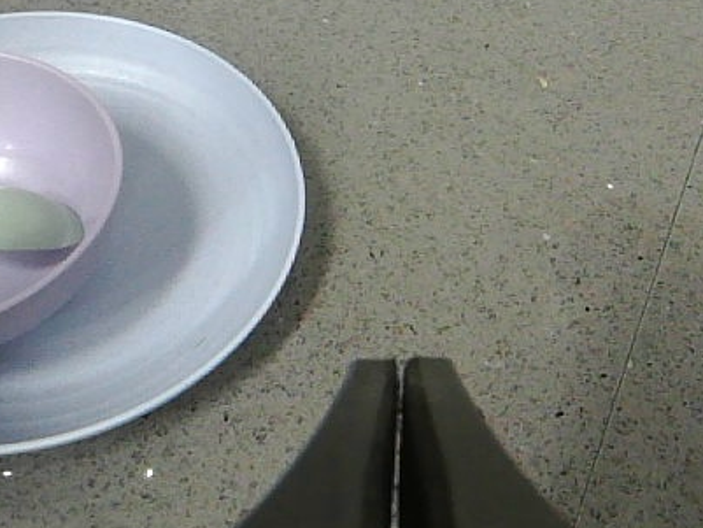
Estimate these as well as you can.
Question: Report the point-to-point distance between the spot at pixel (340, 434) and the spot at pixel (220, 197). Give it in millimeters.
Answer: 292

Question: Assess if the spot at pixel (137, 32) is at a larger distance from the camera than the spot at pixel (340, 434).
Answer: yes

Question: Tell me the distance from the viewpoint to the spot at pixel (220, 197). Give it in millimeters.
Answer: 378

